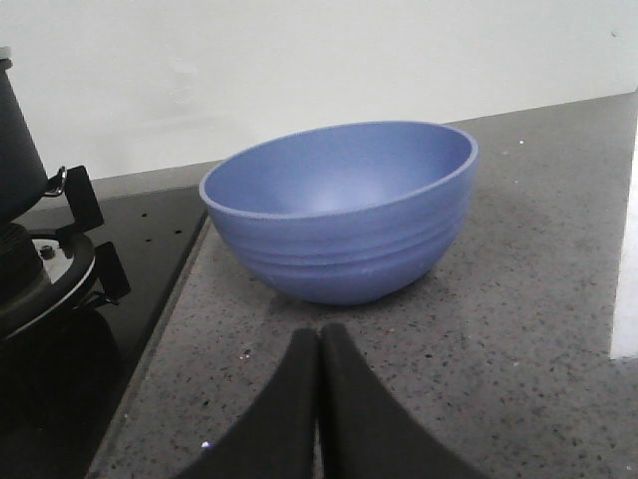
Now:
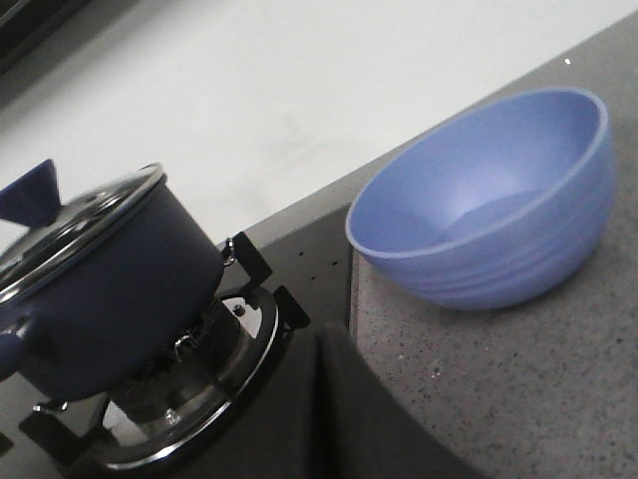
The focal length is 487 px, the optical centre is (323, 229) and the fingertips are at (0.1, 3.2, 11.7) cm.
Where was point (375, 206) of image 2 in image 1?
[240, 175]
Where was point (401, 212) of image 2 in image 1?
[264, 192]
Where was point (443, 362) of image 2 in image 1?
[256, 346]
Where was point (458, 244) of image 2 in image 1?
[307, 217]
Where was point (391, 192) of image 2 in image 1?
[260, 170]
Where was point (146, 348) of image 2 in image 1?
out of view
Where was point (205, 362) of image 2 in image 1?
out of view
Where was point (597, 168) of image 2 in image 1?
[456, 190]
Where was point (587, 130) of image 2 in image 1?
[456, 163]
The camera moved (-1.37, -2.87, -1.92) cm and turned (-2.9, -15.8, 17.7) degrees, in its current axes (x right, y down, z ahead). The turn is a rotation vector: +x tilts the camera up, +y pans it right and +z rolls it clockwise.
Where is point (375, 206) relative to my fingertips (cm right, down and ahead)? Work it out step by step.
Same point in image 1: (240, 175)
Lens distortion: small
Without the rotation = (240, 175) rotated by (2.9, 15.8, -17.7) degrees = (357, 158)
Parallax in y = 158 - 206 = -48 px
Pixels from centre = 158 - 229 = -71 px
Depth = (focal length * move down - pixels from centre * move ahead) / parallax = (487 * (-2.87) - (-71) * (-1.92)) / (-48) = (-1397.69 - 136.32) / (-48) = -1534.01 / (-48) = 32.0 cm
Right of the camera = (x - centre x) * depth / focal length = (375 - 323) * 32.0 / 487 = 3.4 cm
Down from the camera = (y - centre y) * depth / focal length = (206 - 229) * 32.0 / 487 = -1.5 cm
From the fingertips = (right, down, depth) - fingertips = (3.4, -1.5, 32.0) - (0.1, 3.2, 11.7) = (3.3, -4.7, 20.3) cm
Would closing now pinch that exact spot? no
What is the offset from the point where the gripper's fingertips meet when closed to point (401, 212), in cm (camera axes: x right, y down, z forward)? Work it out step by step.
Same point in image 1: (264, 192)
Lens distortion: small
Without the rotation = (264, 192) rotated by (2.9, 15.8, -17.7) degrees = (385, 166)
Parallax in y = 166 - 212 = -46 px
Pixels from centre = 166 - 229 = -63 px
Depth = (focal length * move down - pixels from centre * move ahead) / parallax = (487 * (-2.87) - (-63) * (-1.92)) / (-46) = (-1397.69 - 120.96) / (-46) = -1518.65 / (-46) = 33.0 cm
Right of the camera = (x - centre x) * depth / focal length = (401 - 323) * 33.0 / 487 = 5.3 cm
Down from the camera = (y - centre y) * depth / focal length = (212 - 229) * 33.0 / 487 = -1.2 cm
From the fingertips = (right, down, depth) - fingertips = (5.3, -1.2, 33.0) - (0.1, 3.2, 11.7) = (5.2, -4.4, 21.3) cm
Would closing now pinch that exact spot? no
